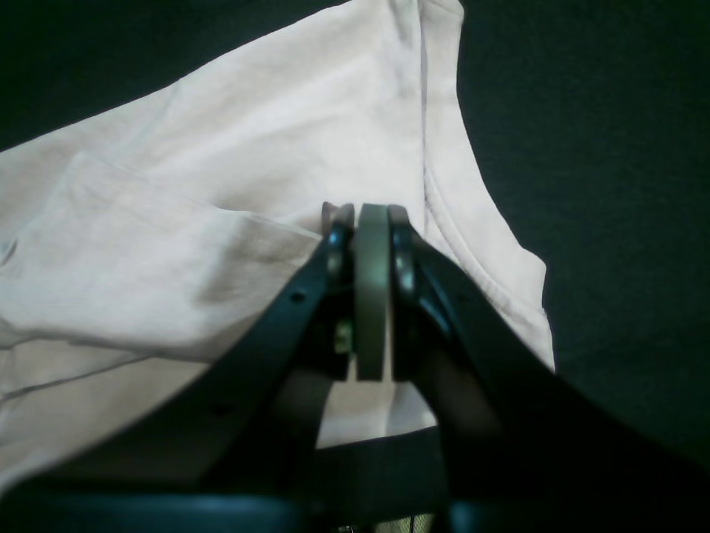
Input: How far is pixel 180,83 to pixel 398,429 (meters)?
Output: 0.214 m
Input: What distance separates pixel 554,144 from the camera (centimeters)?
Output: 18.7 cm
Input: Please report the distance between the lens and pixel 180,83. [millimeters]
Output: 228 mm
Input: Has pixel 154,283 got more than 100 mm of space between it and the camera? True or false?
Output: True
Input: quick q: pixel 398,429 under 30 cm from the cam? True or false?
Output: True
